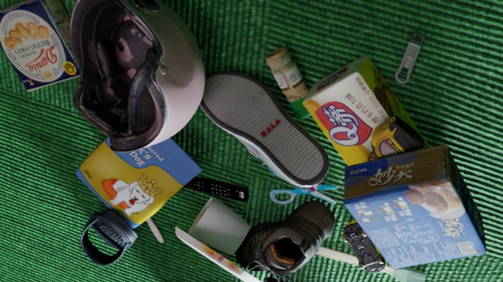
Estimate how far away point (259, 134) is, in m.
1.05
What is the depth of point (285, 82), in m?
1.03
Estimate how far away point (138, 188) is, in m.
1.16
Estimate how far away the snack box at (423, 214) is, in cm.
100.7
